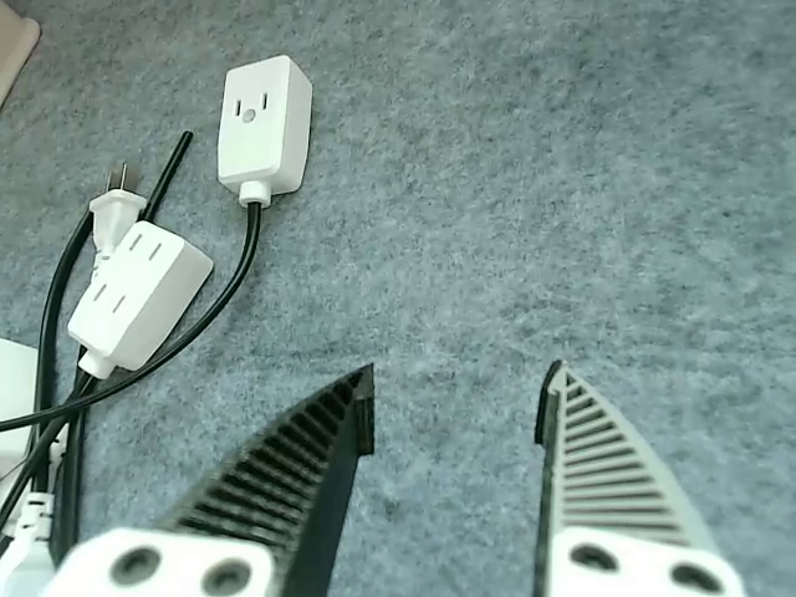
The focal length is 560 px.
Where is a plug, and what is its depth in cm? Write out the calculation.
Location: (264, 133)
Opposite edges: (220, 127), (308, 134)
Size in the image = √((308 - 220)² + (134 - 127)²) = 88 px
Actual size ≈ 3.2 cm
Distance = focal length × actual size / size in the image = 560 × 3.2 / 88 = 20.4 cm
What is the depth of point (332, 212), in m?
0.20
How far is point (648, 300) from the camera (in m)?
0.15
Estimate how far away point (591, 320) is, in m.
0.15
